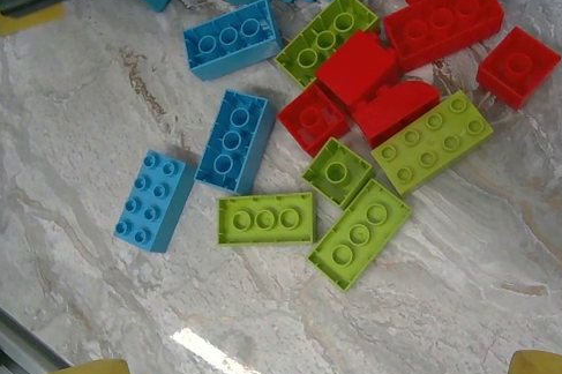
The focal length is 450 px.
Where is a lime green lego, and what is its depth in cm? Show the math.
Pixel: (375, 214)
Edge pixels: (326, 275), (392, 194)
Size in the image = √((392 − 326)² + (275 − 194)²) = 104 px
Physical size ≈ 6.4 cm
Distance from the camera = focal length × physical size / size in the image = 450 × 6.4 / 104 = 27.7 cm
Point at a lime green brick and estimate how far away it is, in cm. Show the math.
Pixel: (347, 15)
Edge pixels: (292, 77), (365, 6)
Size in the image = √((365 − 292)² + (77 − 6)²) = 102 px
Physical size ≈ 6.4 cm
Distance from the camera = focal length × physical size / size in the image = 450 × 6.4 / 102 = 28.2 cm
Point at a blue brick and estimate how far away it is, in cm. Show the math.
Pixel: (165, 179)
Edge pixels: (138, 246), (173, 158)
Size in the image = √((173 − 138)² + (246 − 158)²) = 95 px
Physical size ≈ 6.2 cm
Distance from the camera = focal length × physical size / size in the image = 450 × 6.2 / 95 = 29.4 cm
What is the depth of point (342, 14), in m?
0.283
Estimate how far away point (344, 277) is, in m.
0.273
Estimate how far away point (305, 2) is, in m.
0.316
